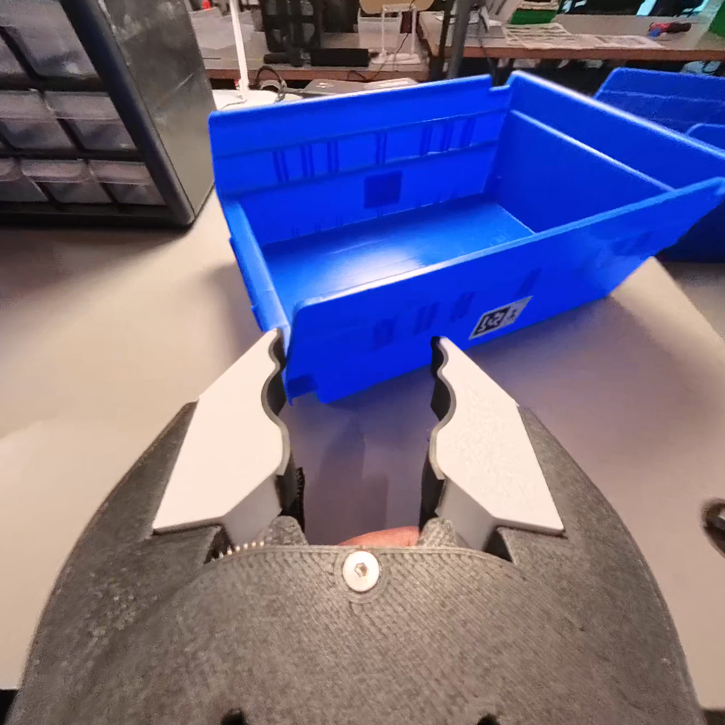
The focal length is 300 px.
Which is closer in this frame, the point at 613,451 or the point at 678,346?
the point at 613,451

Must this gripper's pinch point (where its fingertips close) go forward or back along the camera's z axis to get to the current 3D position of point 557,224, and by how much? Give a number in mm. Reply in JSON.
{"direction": "forward", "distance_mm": 121}

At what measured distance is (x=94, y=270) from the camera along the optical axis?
273 millimetres

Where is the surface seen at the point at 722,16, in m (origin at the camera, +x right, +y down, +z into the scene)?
(1.639, -1.572, 1.383)

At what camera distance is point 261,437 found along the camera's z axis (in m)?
0.08

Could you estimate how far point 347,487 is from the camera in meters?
0.17

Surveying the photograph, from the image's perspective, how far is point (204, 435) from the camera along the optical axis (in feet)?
0.26

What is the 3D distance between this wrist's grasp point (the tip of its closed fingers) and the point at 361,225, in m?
0.19

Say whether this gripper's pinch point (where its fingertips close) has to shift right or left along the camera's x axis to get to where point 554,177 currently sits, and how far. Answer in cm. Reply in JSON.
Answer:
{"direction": "right", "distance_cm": 16.8}

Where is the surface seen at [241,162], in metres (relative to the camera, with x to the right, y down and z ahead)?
(-0.095, -0.157, 0.238)

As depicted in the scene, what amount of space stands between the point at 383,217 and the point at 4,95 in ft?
1.00

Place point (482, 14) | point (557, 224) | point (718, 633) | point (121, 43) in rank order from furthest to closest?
point (482, 14)
point (557, 224)
point (121, 43)
point (718, 633)

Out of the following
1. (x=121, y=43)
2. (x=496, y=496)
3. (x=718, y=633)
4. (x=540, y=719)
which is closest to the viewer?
(x=540, y=719)

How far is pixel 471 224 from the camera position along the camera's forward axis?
0.30m

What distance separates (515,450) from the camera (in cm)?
7.8

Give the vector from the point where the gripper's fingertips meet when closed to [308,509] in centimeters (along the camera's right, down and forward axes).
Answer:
(-2.8, 9.5, 1.2)

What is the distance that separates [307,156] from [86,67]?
160 millimetres

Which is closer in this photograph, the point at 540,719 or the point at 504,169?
the point at 540,719

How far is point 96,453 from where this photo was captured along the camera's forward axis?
181mm

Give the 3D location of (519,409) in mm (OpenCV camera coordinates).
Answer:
(47, 14, 91)

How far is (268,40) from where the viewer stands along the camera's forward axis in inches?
56.73

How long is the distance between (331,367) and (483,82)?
288 millimetres

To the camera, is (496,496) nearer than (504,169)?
Yes

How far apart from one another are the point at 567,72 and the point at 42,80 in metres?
1.99

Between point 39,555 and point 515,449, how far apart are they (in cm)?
22.6

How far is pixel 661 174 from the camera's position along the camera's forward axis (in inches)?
8.12

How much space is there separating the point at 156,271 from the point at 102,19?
16.0cm
